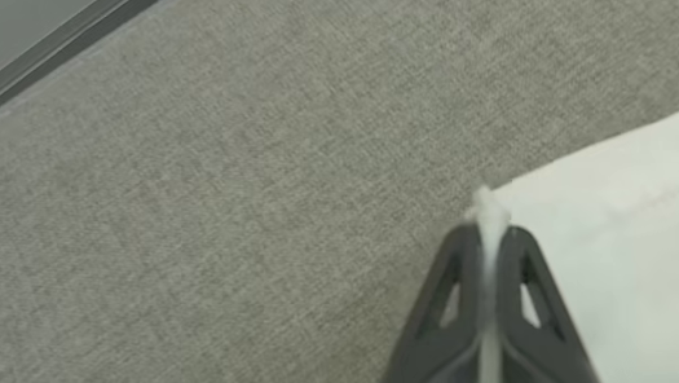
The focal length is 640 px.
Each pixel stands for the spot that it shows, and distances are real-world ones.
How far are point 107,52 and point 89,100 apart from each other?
1.7 centimetres

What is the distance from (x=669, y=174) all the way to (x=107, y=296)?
0.441ft

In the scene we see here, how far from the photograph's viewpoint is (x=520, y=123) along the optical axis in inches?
5.92

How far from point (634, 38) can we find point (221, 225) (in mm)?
113

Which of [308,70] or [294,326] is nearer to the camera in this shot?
[294,326]

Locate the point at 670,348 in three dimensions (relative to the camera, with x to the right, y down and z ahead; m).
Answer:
(0.070, 0.034, 0.123)

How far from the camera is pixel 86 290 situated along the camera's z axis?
16.2 cm

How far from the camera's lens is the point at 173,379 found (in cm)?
14.8

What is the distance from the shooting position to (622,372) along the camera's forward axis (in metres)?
0.124

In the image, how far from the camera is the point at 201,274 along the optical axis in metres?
0.156

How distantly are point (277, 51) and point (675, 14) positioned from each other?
0.346 feet

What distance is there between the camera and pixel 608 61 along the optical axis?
0.151 metres

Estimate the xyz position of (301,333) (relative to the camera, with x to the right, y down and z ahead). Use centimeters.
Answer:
(-0.8, 3.2, 14.5)

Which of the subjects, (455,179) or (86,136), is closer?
(455,179)

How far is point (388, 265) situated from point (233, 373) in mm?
41

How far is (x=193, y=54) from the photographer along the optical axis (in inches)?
7.26

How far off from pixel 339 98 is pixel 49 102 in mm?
83

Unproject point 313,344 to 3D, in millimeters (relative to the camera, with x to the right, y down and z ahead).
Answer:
(-5, 34, 143)

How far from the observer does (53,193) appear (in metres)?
0.176

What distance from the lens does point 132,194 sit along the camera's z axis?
0.169m
